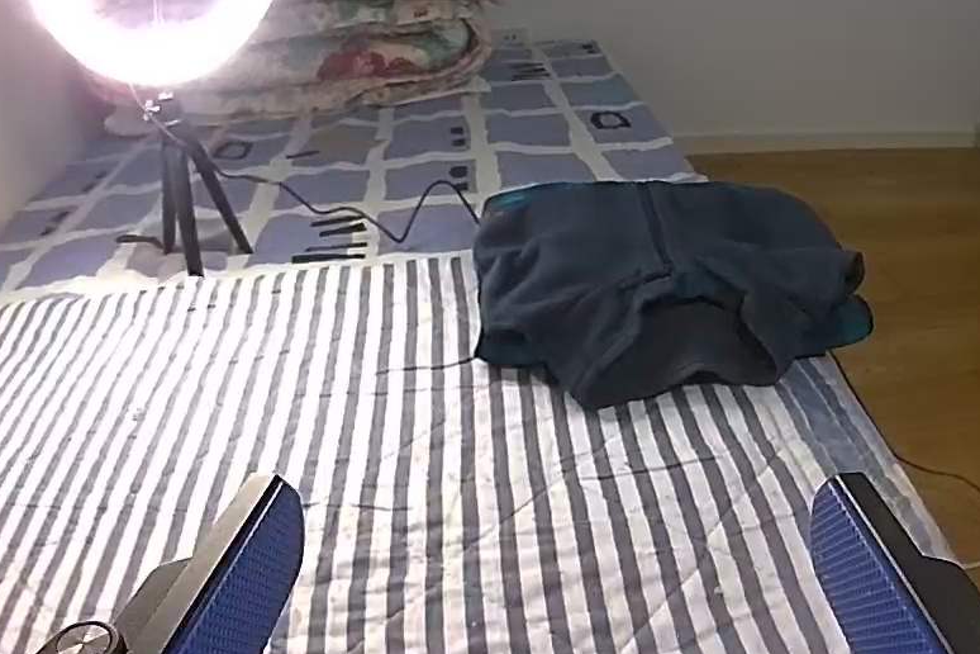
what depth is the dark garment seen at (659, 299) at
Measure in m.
0.576m
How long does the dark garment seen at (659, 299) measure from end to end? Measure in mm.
310mm
